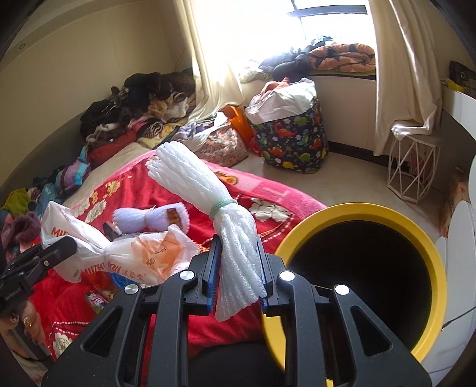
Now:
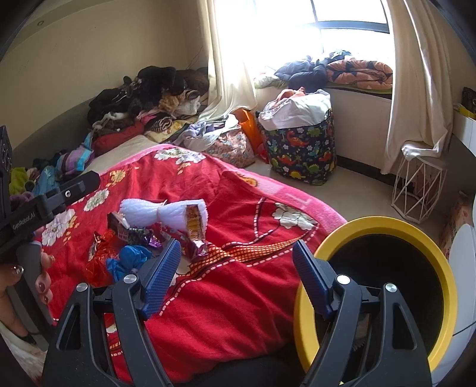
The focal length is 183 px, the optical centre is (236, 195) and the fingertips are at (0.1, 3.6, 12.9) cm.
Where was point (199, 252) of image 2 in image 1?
[180, 250]
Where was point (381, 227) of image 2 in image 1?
[356, 214]
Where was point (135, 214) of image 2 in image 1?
[126, 221]
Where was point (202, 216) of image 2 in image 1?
[181, 217]
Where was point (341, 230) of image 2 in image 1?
[309, 221]
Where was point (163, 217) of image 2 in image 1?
[150, 221]
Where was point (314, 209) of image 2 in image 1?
[291, 200]
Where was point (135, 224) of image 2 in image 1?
[127, 230]
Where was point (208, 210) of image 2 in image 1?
[189, 211]
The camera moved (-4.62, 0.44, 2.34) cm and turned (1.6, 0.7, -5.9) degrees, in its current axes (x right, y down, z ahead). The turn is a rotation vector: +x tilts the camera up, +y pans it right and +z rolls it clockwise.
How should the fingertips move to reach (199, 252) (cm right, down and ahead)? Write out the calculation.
In image 1: (180, 250)
Lens distortion: too large to triangulate
Depth by eye ≈ 23.8 cm
Right of the camera ≈ -5.1 cm
Down from the camera ≈ 7.8 cm
From the fingertips = (right, down, depth) − fingertips = (-5.1, 7.8, 23.8) − (0.1, 3.6, 12.9) = (-5.2, 4.2, 10.9) cm
Between the fingers? no
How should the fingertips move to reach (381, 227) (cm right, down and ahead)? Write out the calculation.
In image 1: (356, 214)
Lens distortion: too large to triangulate
Depth by eye ≈ 20.9 cm
Right of the camera ≈ 21.9 cm
Down from the camera ≈ 4.8 cm
From the fingertips = (right, down, depth) − fingertips = (21.9, 4.8, 20.9) − (0.1, 3.6, 12.9) = (21.8, 1.2, 8.0) cm
Between the fingers? no
